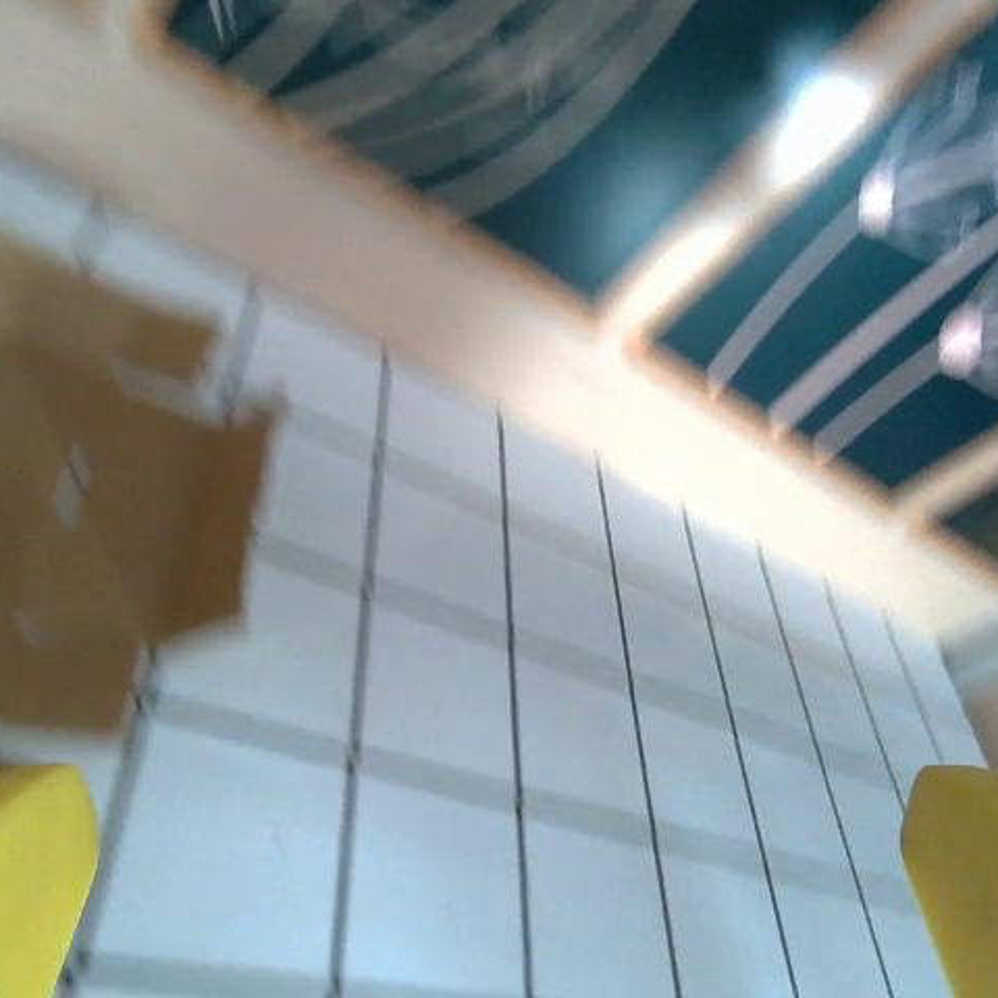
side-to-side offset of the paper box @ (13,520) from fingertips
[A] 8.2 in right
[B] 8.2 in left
B
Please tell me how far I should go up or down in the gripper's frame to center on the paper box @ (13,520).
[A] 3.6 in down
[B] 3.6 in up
A
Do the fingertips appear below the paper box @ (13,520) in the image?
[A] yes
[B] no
A
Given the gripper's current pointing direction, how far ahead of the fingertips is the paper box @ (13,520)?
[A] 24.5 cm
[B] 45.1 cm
A
